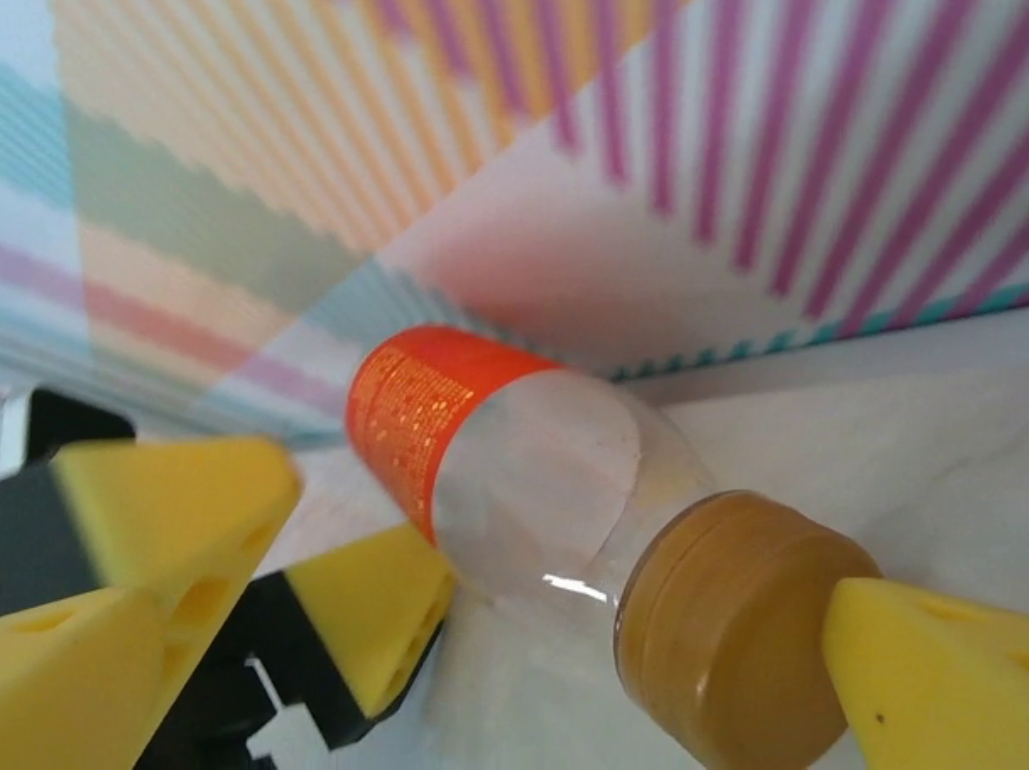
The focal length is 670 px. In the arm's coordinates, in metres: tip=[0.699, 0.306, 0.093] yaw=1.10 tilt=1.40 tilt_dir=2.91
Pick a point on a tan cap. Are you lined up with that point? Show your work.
Tan cap: pixel (734, 627)
Spot straight below the gripper: (615, 658)
Error right in the image ~ 0.022 m
Error up in the image ~ -0.003 m
Image right, in the arm's axes = (cos(yaw), sin(yaw)) = (cos(1.10), sin(1.10)) = (0.454, 0.891)
Image up, in the arm's axes = (-sin(yaw), cos(yaw)) = (-0.891, 0.454)
Move = error right * image right + error up * image up = 0.022 * (0.454, 0.891) + (-0.003) * (-0.891, 0.454) = (0.013, 0.018) m
Goal = tip + move = (0.699, 0.306) + (0.013, 0.018) = (0.712, 0.324) m
Distance to move = sqrt(0.013**2 + 0.018**2) = 0.022 m
Lined up (within 0.02 m)? 0.022 >= 0.02, so no
